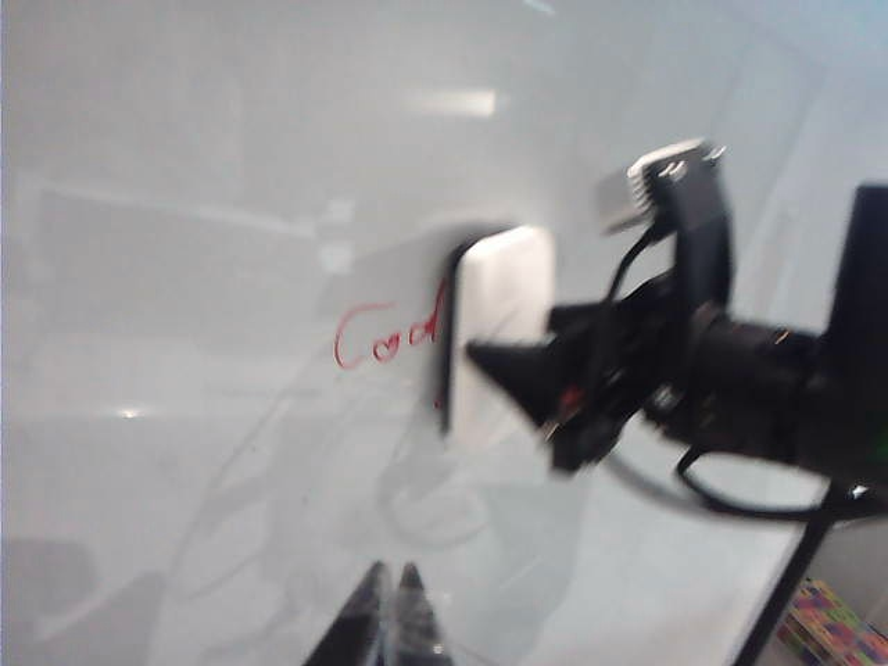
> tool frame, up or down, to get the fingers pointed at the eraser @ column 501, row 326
Down
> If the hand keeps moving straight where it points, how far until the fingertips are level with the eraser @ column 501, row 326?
About 24.8 centimetres
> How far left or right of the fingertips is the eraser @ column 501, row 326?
Right: 3.3 centimetres
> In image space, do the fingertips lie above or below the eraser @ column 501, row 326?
Below
